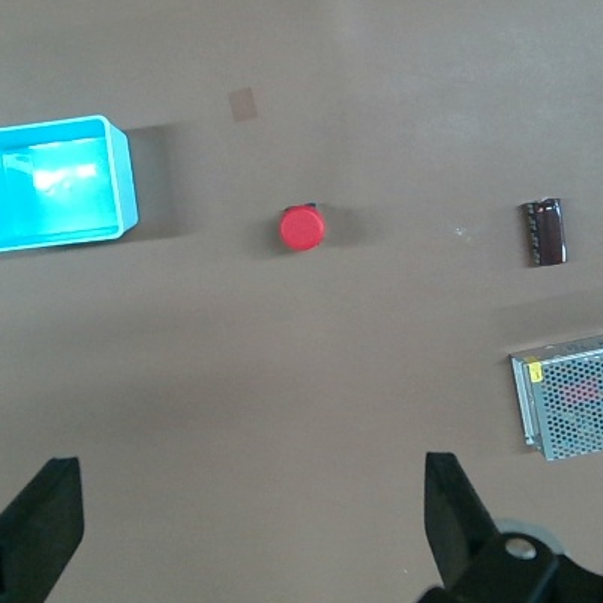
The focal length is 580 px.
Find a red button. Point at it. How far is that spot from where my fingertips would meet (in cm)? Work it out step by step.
Where the fingertips would meet: at (256, 468), depth ≈ 16.4 cm
Red button: at (304, 226), depth ≈ 50.5 cm
Ahead = object depth − fingertip depth = 50.5 − 16.4 = 34.1 cm
Right of the fingertips ≈ 2.0 cm
Down from the fingertips ≈ -8.2 cm
Distance = √(ahead² + right² + down²) = √(34.1² + 2.0² + (-8.2)²) = 35.1 cm
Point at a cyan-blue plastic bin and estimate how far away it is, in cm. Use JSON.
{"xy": [45, 182], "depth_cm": 58.3}
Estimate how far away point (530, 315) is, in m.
0.579
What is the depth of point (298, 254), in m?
0.582
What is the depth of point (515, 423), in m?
0.590
